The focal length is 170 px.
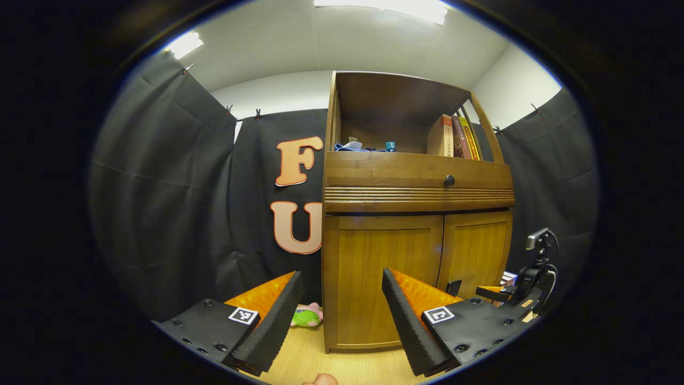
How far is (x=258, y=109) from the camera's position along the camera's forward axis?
3.467ft

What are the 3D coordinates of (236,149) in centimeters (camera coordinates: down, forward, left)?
(-32.4, 89.9, 65.9)

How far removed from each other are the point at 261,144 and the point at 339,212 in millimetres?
846

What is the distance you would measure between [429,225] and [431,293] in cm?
28.9

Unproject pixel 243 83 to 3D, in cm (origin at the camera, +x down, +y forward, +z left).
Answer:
(-199.7, 179.7, 154.7)

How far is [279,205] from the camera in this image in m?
0.796

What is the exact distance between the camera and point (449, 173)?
350 mm

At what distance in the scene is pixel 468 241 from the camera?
0.332m

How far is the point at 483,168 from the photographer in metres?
0.346

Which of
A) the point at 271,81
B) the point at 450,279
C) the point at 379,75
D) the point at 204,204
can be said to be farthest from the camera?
the point at 271,81

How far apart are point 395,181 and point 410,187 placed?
0.125 feet

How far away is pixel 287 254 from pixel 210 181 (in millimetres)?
585

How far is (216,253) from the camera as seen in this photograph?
63.3 cm

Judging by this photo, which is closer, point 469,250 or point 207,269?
point 469,250

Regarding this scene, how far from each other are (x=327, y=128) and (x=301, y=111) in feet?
2.619

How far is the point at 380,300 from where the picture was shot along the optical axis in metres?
0.323

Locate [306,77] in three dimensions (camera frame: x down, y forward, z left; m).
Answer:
(-1.701, 1.674, 0.449)

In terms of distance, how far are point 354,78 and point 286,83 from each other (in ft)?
5.627

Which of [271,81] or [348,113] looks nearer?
[348,113]

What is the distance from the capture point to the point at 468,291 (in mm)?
309

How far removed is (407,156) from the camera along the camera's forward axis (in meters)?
0.365

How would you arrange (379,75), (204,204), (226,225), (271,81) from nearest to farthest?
(379,75) → (204,204) → (226,225) → (271,81)

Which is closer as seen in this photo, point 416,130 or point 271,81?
point 416,130
